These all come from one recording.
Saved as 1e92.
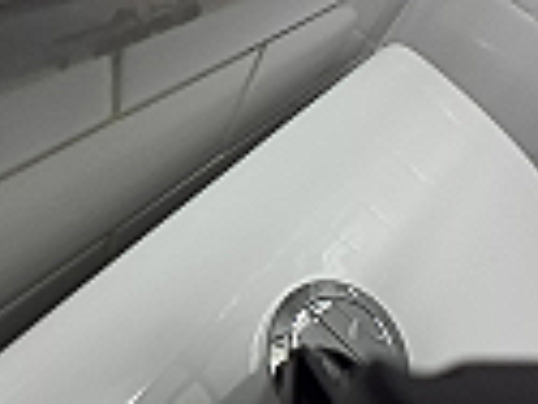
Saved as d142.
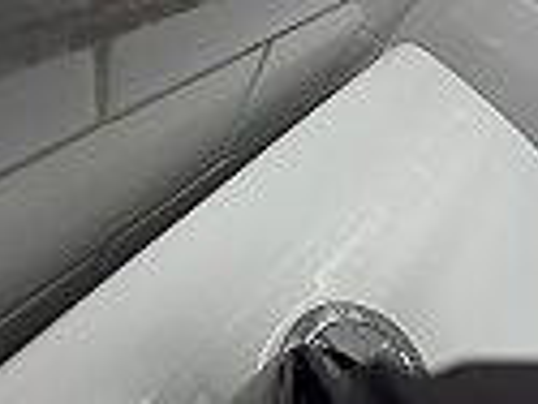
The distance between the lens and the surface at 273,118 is 11in.
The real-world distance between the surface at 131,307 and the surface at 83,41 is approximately 4in.
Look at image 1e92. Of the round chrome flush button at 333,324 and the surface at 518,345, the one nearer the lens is the round chrome flush button at 333,324.
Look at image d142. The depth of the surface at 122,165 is 6in.
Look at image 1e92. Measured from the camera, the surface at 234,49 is 7in away.
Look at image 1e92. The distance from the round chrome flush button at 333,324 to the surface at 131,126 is 5in.
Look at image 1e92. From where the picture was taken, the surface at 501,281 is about 9in away.
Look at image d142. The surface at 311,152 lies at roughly 9in from the camera.
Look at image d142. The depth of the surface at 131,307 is 6in.
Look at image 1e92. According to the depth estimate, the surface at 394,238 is 9in from the camera.
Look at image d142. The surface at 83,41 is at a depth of 4in.
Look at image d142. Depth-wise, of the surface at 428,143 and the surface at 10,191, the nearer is the surface at 10,191.
